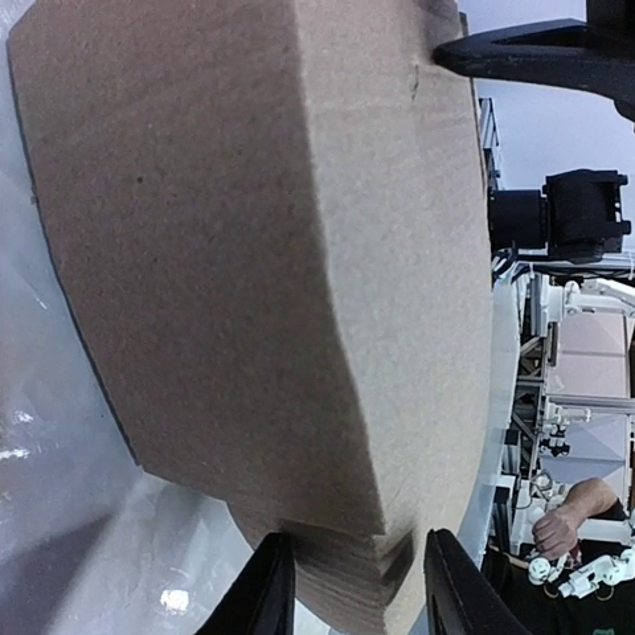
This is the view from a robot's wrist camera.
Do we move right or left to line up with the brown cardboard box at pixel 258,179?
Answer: left
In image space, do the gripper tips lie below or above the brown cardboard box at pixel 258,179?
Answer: below
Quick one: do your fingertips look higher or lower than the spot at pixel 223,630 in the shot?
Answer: higher
